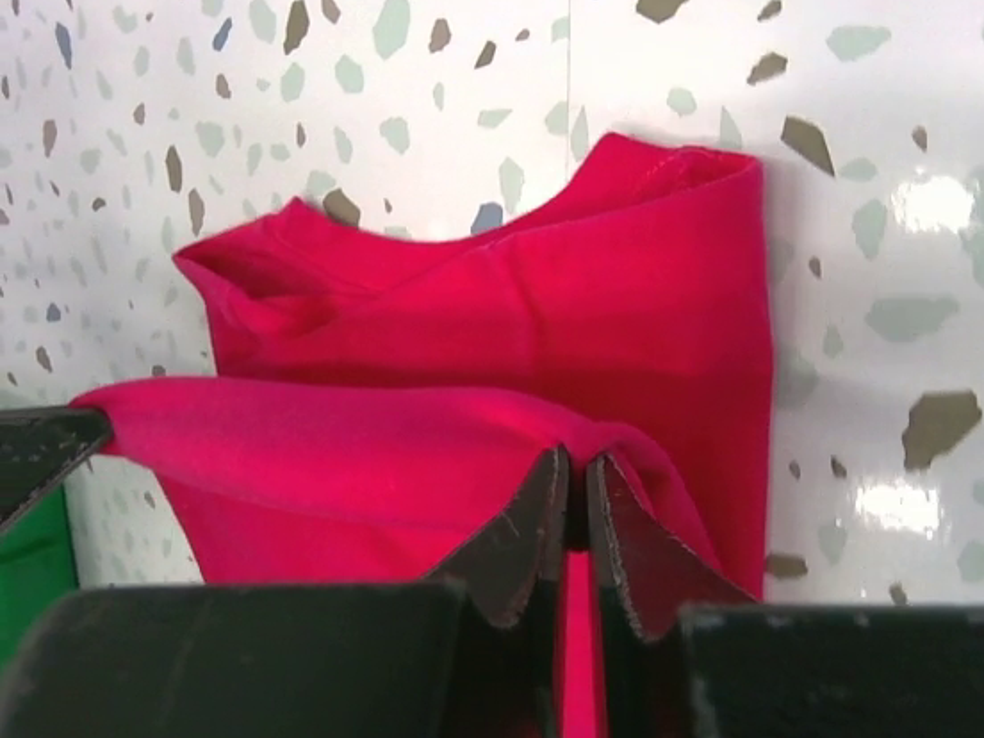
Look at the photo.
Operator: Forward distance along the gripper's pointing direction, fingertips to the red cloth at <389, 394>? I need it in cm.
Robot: That'd be 5.3 centimetres.
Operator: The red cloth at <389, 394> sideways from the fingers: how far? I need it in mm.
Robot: Around 59 millimetres to the left.
